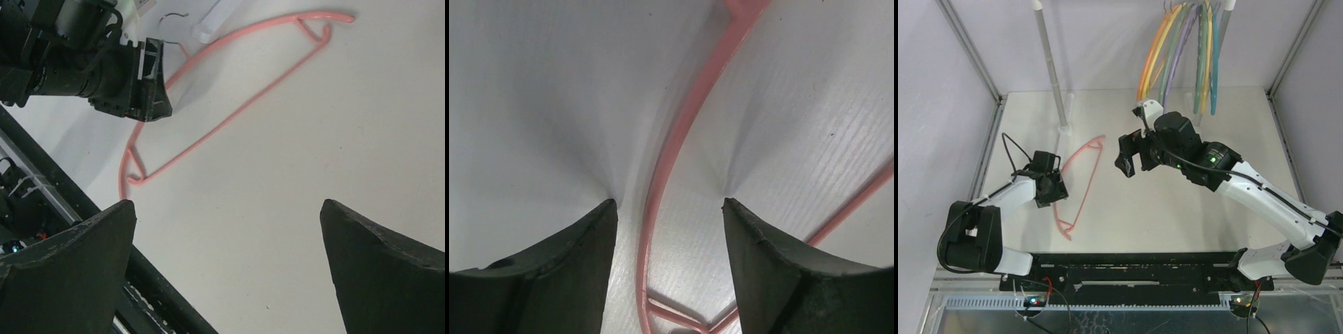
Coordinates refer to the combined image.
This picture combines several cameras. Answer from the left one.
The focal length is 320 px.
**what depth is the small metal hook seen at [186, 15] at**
roughly 50.8 cm

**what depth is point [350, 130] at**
roughly 41.7 cm

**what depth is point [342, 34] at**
roughly 44.1 cm

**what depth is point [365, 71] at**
roughly 42.4 cm

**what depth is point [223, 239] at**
roughly 43.6 cm

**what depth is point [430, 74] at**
roughly 40.1 cm

